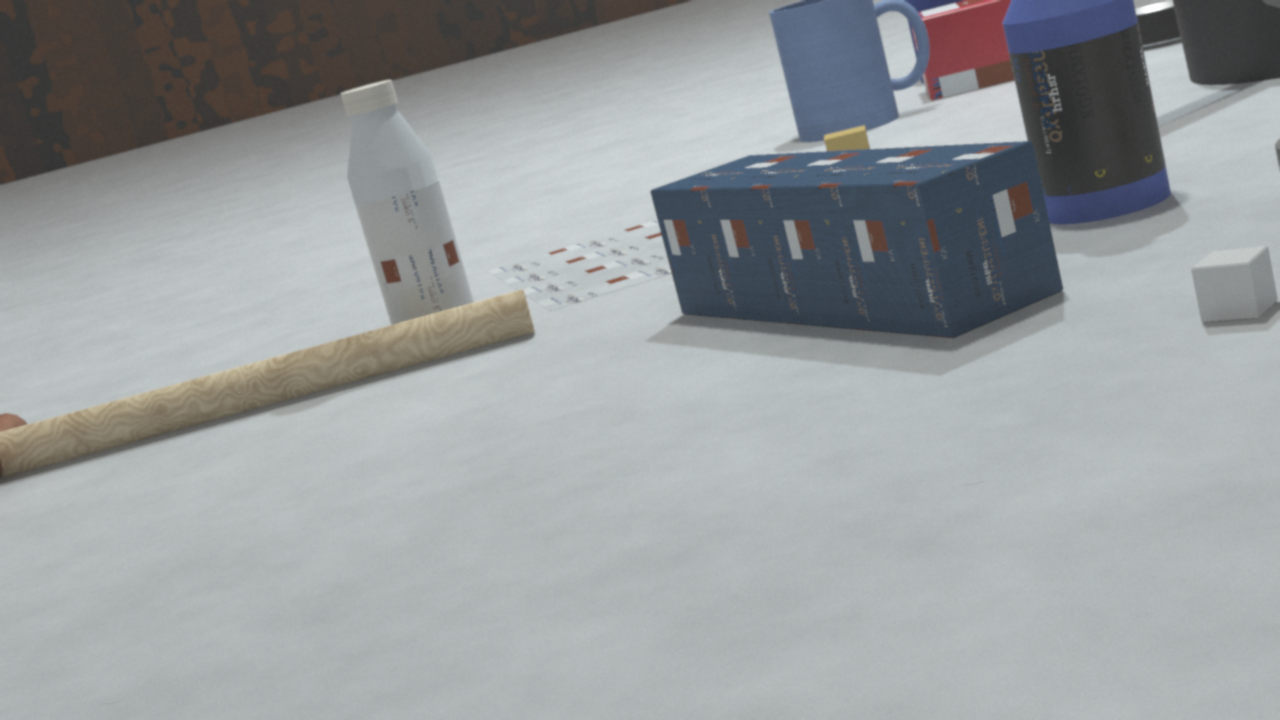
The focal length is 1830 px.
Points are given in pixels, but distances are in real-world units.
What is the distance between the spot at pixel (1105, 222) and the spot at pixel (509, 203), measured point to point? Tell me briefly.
Best guess: 30.3 in.
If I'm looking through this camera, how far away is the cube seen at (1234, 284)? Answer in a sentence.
That's 27.4 in.
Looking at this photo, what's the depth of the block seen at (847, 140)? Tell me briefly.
Maybe 53.2 in.
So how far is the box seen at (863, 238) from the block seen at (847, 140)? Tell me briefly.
roughly 21.7 in
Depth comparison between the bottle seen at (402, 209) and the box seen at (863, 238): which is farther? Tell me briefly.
Probably the bottle.
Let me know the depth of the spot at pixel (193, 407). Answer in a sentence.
The depth is 39.7 in.
